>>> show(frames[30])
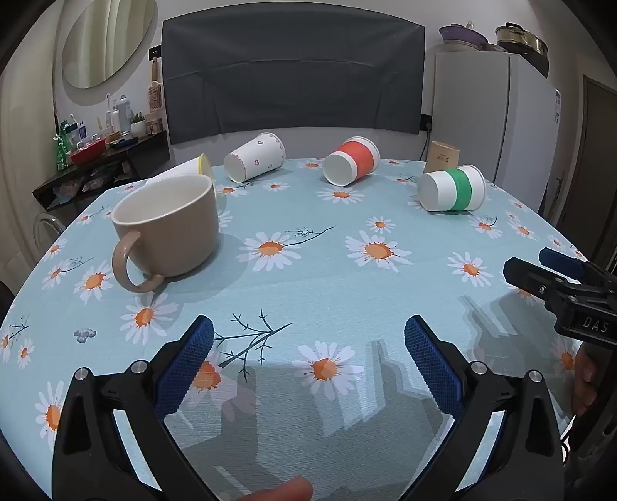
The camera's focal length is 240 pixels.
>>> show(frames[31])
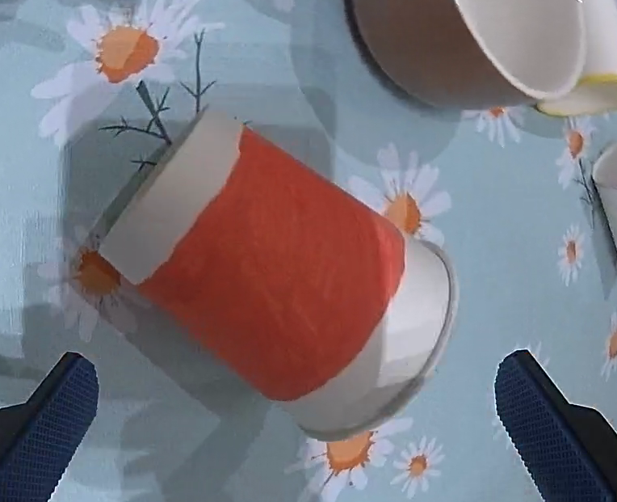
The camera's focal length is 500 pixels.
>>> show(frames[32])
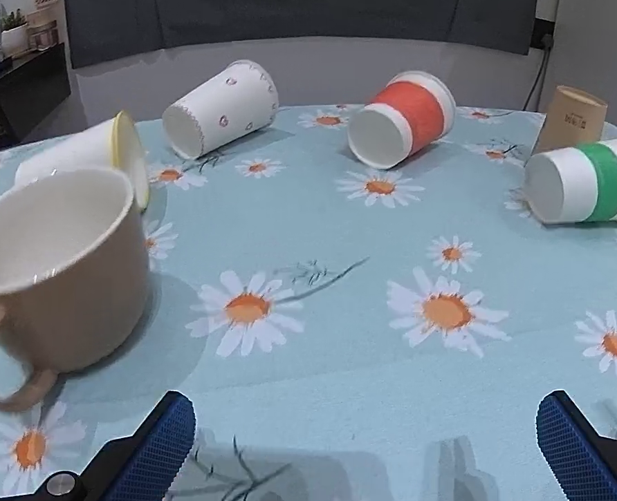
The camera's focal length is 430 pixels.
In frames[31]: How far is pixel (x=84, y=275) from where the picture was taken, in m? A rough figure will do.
0.15 m
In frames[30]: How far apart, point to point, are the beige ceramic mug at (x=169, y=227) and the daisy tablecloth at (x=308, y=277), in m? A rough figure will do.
0.12 m
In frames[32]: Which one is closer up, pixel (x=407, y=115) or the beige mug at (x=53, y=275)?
The beige mug at (x=53, y=275)
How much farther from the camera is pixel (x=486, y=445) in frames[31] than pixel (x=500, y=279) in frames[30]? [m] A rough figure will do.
0.08 m
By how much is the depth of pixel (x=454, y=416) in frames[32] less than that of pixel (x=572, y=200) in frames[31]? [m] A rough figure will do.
0.14 m
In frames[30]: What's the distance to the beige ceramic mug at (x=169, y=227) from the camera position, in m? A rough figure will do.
0.15 m
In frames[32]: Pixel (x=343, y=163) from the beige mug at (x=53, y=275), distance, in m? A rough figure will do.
0.27 m
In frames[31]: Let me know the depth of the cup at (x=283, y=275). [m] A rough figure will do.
0.12 m
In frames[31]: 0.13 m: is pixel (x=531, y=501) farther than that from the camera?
Yes
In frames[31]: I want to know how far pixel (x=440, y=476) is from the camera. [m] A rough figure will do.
0.25 m
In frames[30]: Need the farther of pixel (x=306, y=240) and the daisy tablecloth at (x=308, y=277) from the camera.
Pixel (x=306, y=240)
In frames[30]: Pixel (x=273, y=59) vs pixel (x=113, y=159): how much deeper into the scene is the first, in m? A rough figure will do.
0.15 m
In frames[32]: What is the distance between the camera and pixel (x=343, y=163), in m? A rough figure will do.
0.36 m
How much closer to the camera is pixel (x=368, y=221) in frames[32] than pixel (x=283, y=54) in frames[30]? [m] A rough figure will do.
0.42 m
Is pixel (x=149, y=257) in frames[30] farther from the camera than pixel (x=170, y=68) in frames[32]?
No
